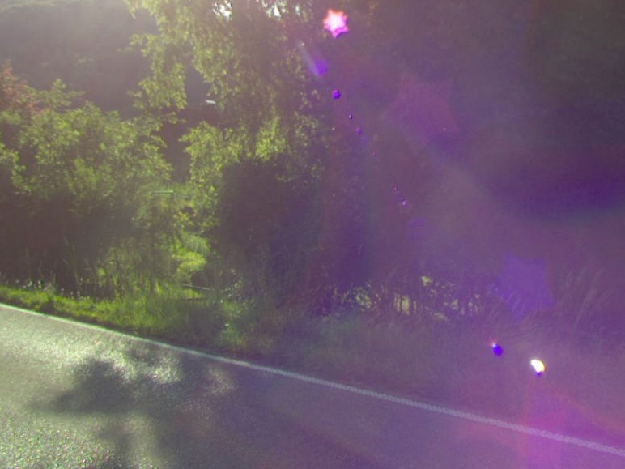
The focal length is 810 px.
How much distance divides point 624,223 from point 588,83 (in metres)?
1.70

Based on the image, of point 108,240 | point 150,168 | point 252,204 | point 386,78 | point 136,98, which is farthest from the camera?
point 150,168

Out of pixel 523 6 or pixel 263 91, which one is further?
pixel 263 91

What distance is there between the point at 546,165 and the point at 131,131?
11.4 meters

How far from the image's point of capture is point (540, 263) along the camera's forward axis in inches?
407

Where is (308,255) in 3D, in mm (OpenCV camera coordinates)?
(-40, 286, 12008)

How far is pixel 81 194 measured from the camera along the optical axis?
632 inches

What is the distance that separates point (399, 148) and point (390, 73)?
1.51 meters

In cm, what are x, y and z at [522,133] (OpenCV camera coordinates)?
(249, -116, 932)

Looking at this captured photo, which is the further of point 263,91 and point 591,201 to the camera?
point 263,91

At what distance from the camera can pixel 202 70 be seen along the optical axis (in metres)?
20.2

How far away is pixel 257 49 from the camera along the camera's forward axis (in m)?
13.8

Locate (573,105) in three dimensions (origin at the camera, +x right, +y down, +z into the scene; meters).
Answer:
(3.23, -1.54, 9.67)

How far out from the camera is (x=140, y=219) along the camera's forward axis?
1639 cm

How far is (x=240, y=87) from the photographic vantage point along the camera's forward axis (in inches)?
655

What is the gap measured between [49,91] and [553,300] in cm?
1116

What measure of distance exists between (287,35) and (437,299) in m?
6.34

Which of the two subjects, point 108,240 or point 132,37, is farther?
point 132,37

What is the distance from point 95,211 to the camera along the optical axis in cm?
1522

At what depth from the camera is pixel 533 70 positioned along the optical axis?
30.8ft

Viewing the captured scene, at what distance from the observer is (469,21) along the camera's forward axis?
897cm

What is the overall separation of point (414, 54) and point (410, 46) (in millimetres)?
583

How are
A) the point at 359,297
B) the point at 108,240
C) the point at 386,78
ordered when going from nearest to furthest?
the point at 386,78, the point at 359,297, the point at 108,240
